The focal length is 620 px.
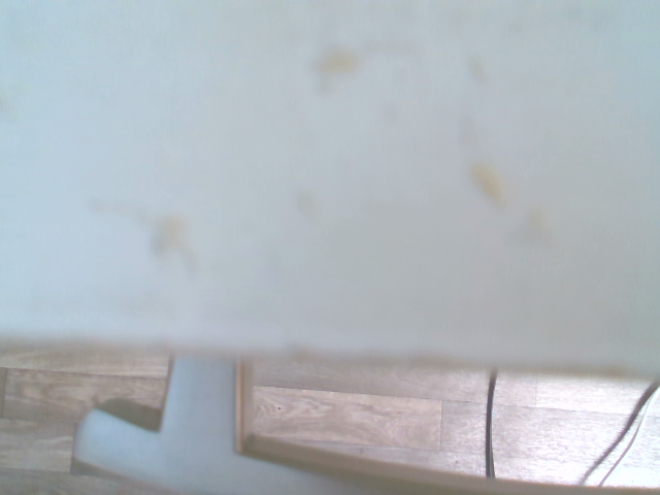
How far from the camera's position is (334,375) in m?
0.838

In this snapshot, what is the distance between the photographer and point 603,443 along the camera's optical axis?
32.26 inches

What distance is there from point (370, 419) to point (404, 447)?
57mm

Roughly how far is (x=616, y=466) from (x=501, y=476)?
0.148m

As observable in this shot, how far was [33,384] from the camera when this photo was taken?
2.791ft

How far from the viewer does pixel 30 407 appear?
2.783 ft

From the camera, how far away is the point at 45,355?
851 mm

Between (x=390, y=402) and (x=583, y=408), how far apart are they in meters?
0.250

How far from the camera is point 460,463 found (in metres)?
0.823

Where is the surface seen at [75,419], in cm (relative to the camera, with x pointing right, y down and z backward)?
(-34.2, 23.7, -84.4)

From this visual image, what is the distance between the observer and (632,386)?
825 millimetres

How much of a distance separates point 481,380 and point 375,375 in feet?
0.455

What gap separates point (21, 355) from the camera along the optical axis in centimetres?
85.3

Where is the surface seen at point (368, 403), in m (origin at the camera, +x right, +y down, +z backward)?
(0.050, 0.215, -0.833)

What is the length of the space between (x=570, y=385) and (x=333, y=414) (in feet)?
1.029

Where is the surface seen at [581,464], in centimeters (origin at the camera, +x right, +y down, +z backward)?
(32.4, 28.9, -81.8)

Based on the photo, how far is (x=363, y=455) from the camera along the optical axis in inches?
32.67

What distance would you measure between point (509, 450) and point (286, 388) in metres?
0.303
